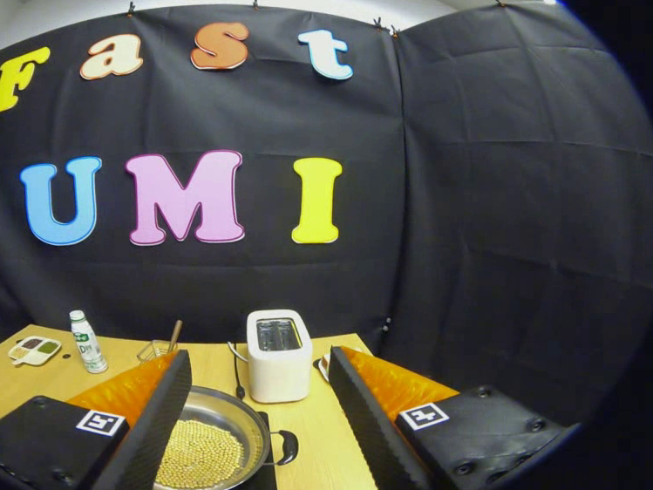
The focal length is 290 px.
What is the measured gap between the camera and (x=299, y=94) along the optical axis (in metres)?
0.901

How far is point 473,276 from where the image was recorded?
85.1 cm

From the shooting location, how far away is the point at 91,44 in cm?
50.6

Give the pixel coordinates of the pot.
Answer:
(212, 448)

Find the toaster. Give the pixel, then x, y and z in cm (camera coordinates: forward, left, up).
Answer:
(277, 354), at (48.8, 8.1, -23.5)

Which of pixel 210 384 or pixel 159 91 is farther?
pixel 159 91

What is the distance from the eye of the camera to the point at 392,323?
1.133 m

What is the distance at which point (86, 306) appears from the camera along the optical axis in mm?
690

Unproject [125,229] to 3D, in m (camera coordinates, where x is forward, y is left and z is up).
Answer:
(0.734, 0.637, 0.049)

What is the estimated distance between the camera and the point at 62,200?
0.596 m

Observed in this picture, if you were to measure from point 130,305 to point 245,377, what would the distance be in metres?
0.515

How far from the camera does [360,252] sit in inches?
41.37

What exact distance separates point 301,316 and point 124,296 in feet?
2.099

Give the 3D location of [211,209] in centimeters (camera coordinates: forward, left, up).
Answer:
(84.1, 36.7, 12.9)

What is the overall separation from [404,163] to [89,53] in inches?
53.81

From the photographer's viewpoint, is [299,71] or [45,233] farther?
[299,71]

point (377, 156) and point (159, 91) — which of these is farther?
point (377, 156)

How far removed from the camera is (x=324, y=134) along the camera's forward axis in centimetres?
94.9

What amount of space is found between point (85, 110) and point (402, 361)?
5.339ft
